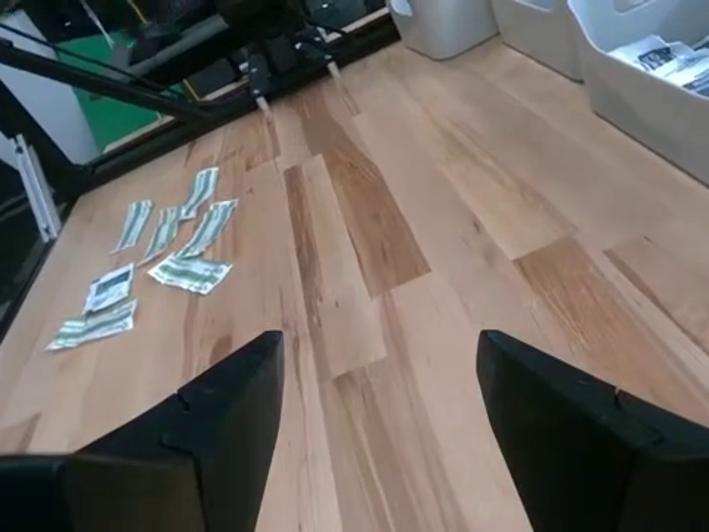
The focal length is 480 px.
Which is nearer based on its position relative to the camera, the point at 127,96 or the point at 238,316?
the point at 238,316

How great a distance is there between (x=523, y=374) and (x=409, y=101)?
1.511 ft

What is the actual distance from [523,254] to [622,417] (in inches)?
9.25

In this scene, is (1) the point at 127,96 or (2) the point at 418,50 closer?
(2) the point at 418,50

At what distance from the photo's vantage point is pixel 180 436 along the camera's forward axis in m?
0.061

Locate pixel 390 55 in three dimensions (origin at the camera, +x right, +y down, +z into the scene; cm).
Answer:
(4.7, -27.3, 62.1)

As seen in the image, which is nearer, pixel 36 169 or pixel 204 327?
pixel 204 327

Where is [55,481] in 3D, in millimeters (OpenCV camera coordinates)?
(-22, 16, 34)

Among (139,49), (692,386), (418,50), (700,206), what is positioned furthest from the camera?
(139,49)

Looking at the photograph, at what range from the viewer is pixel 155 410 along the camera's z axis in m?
0.068

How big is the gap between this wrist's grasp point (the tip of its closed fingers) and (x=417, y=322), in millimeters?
177

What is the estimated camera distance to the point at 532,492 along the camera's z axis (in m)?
0.084

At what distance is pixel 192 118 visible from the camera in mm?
665

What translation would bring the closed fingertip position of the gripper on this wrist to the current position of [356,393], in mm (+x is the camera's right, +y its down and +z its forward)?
(-7, 52, 153)

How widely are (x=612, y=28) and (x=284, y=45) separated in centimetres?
42.5

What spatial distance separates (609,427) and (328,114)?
1.755 feet

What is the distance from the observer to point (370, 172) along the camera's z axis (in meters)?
0.428

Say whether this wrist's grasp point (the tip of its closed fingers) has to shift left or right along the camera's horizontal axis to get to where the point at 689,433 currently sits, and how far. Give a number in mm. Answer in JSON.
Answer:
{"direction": "right", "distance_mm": 35}

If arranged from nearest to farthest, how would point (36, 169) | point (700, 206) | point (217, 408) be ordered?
point (217, 408)
point (700, 206)
point (36, 169)

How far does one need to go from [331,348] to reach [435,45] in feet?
1.312

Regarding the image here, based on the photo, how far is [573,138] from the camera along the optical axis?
1.163ft

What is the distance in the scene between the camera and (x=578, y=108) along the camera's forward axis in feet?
1.242

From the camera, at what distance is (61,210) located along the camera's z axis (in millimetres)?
675

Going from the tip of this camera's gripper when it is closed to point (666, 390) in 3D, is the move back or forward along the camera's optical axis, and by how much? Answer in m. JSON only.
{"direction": "forward", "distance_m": 0.096}

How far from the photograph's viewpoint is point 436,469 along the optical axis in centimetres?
21.8

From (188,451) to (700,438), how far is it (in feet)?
0.211

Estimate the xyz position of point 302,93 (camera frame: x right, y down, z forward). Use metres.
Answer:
(-0.071, -0.231, 0.642)
